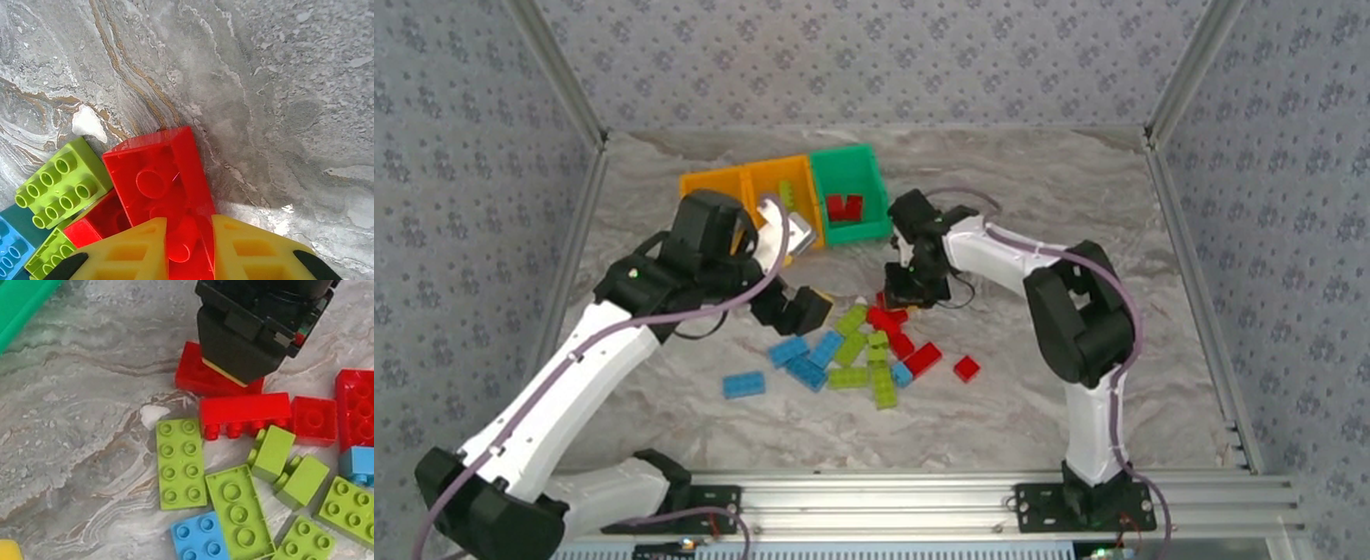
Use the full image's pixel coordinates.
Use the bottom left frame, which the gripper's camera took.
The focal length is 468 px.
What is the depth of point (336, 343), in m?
0.392
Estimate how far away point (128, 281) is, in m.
0.389
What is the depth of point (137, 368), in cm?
36.1
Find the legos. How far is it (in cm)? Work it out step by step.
Position in the image: (240, 513)
Opposite edges: (225, 470), (254, 559)
Size in pixels = √((254 - 225)² + (559 - 470)²) = 94 px
Real size ≈ 6.4 cm
Distance from the camera = focal length × real size / size in pixels = 468 × 6.4 / 94 = 31.9 cm
